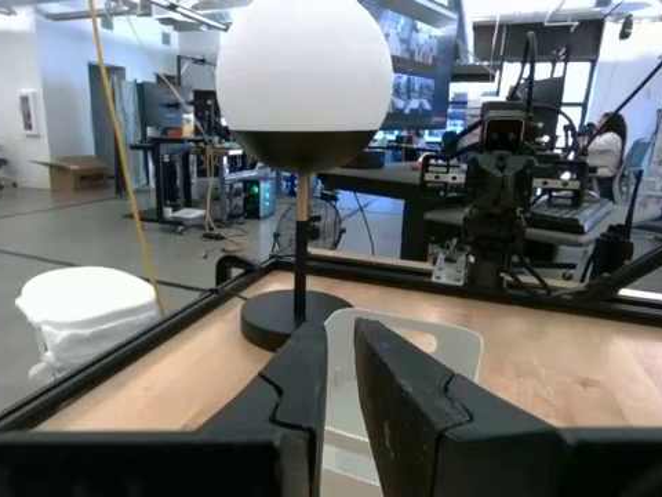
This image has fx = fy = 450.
Which of the spot at [79, 315] and the spot at [120, 202] is at the front, depth-wise?

the spot at [79, 315]

Checking: how far is the spot at [163, 127] from my camera right now?

4.87 metres

Let me know the depth of the spot at [200, 44].

5.43 metres

Nearer to camera: the spot at [215, 369], or the spot at [595, 254]?

the spot at [215, 369]

Depth to the spot at [73, 153], please.

5.75 metres

Measure how far the spot at [120, 202] and the spot at [215, 369] are from each other.

5.54 metres

